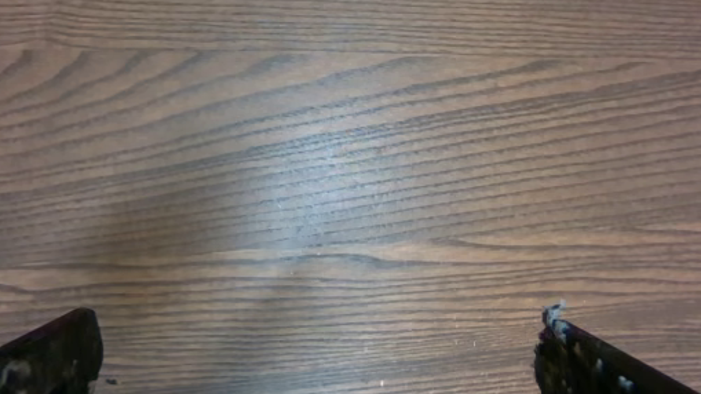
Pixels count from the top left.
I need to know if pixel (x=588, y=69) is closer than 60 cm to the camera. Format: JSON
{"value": true}
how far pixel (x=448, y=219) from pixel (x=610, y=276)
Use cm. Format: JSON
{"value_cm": 12.7}
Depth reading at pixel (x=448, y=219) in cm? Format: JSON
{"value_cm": 29.3}
